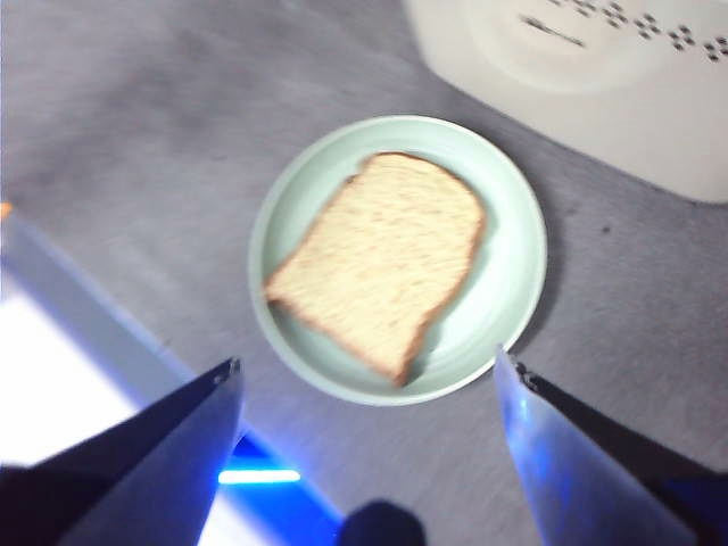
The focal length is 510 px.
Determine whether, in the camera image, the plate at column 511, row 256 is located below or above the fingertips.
above
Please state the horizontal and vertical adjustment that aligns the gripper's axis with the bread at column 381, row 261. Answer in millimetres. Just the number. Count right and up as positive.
(7, -47)
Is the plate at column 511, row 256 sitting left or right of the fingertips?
right
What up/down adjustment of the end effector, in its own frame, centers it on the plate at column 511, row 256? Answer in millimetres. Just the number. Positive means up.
-41
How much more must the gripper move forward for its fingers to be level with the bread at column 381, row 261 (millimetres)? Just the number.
213
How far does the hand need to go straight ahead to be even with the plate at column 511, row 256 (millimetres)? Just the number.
203
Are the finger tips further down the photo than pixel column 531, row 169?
yes
